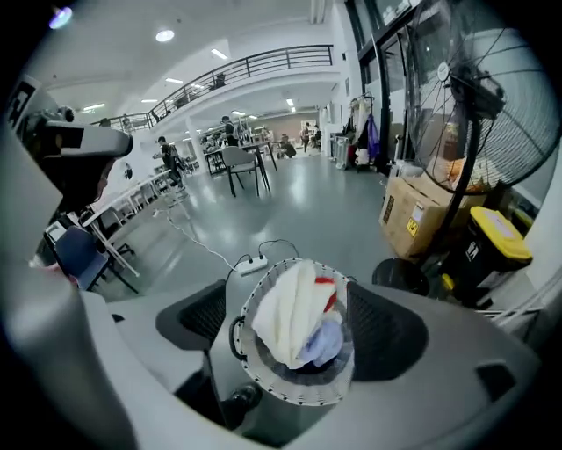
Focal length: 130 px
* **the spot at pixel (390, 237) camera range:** 94.1cm
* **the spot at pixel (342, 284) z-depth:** 39.9cm
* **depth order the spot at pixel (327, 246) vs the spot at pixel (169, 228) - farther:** the spot at pixel (169, 228)
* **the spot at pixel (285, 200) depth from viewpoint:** 178.9cm
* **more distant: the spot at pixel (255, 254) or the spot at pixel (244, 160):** the spot at pixel (244, 160)
